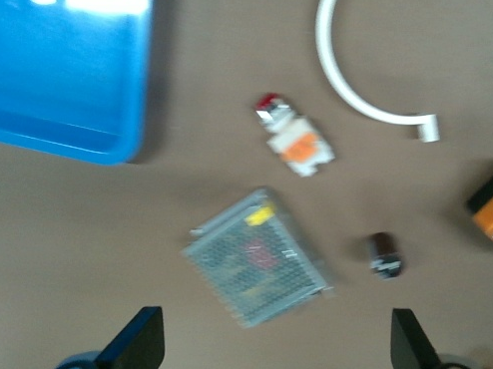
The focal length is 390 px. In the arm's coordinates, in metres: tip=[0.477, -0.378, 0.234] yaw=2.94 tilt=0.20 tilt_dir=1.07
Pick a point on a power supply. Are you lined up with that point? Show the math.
Power supply: at (257, 257)
Where the gripper would land: (304, 180)
Error right in the picture ≈ -0.047 m
Error up in the picture ≈ -0.070 m
Picture right, in the arm's axes = (cos(yaw), sin(yaw)) = (cos(2.94), sin(2.94)) = (-0.980, 0.200)
Picture up, in the arm's axes = (-sin(yaw), cos(yaw)) = (-0.200, -0.980)
Move = error right × picture right + error up × picture up = -0.047 × (-0.980, 0.200) + (-0.070) × (-0.200, -0.980) = (0.060, 0.059) m
New position = tip + move = (0.477, -0.378) + (0.060, 0.059) = (0.537, -0.319) m
Length of the move = √(0.060² + 0.059²) = 0.084 m
Lined up (within 0.02 m)? 0.084 ≥ 0.02, so no
